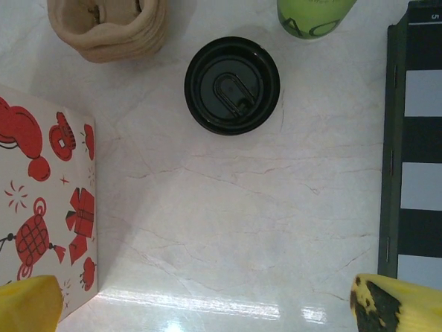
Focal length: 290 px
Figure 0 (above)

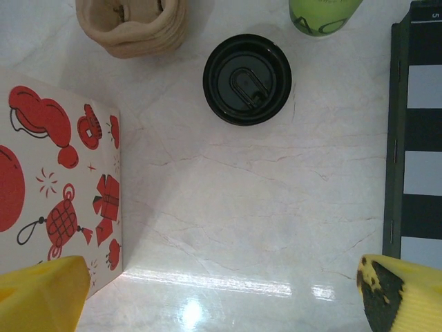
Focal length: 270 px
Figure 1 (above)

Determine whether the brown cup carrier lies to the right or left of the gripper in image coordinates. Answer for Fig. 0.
left
